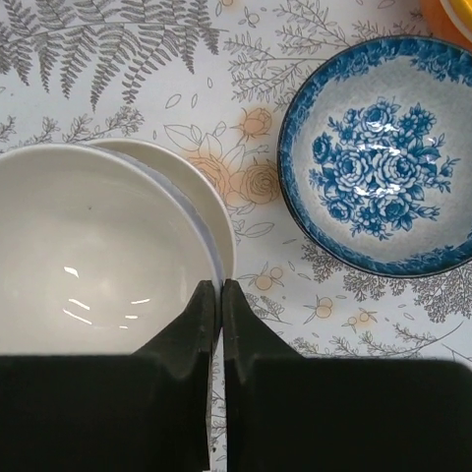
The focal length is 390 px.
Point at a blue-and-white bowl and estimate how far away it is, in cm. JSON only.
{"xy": [405, 143], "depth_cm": 22.8}
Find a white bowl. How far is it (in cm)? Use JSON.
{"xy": [67, 255], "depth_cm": 17.4}
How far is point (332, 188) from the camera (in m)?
0.230
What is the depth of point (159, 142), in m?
0.249
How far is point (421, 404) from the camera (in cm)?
3.2
